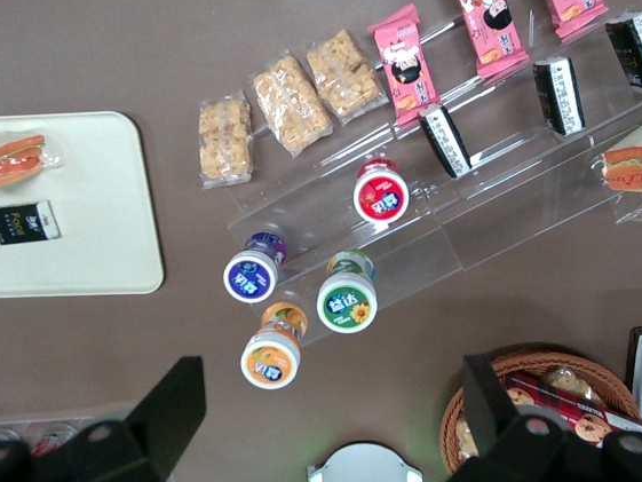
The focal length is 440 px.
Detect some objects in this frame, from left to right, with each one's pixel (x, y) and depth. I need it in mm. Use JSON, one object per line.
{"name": "white plastic bottle", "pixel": [251, 276], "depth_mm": 464}
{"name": "packaged rice cracker", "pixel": [292, 108], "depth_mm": 544}
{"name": "packaged rice cracker", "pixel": [343, 77], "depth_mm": 529}
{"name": "white plastic bottle", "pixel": [347, 301], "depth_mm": 405}
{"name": "pink snack package", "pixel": [397, 38], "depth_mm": 494}
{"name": "black snack bar", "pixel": [437, 125], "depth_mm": 442}
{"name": "black snack bar", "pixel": [555, 81], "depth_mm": 429}
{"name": "brown wicker basket", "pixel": [608, 386], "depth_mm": 627}

